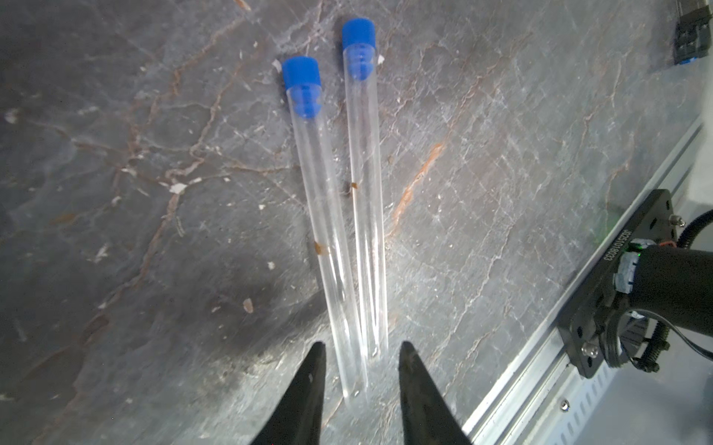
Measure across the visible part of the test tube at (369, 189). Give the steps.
Physical size: about 1.7 cm
Edge pixels: (351, 191), (381, 189)
Size in the image = sqrt((381 - 351)^2 + (191 - 189)^2) = 30 px
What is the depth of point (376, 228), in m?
0.135
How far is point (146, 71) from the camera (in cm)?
9.2
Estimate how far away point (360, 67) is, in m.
0.120
